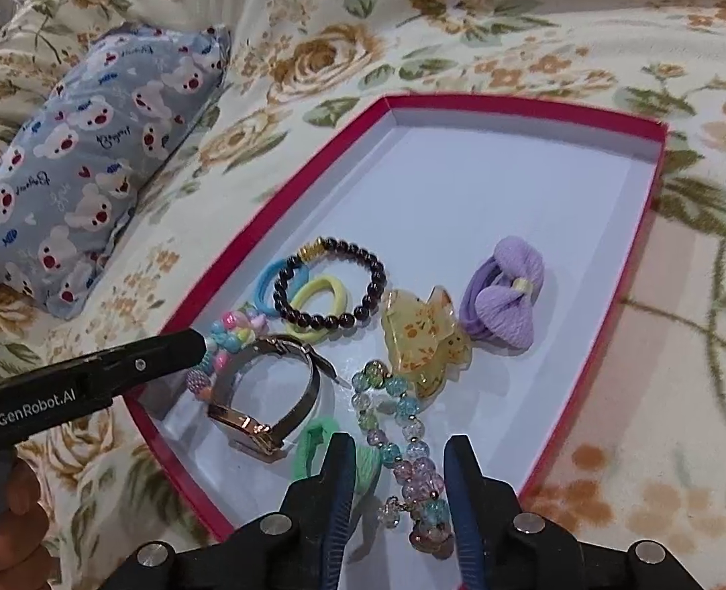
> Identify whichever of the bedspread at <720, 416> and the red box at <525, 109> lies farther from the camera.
The red box
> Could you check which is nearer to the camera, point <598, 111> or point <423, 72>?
Point <598, 111>
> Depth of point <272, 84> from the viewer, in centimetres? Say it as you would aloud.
Fifty-four centimetres
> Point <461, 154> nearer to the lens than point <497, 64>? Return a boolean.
True
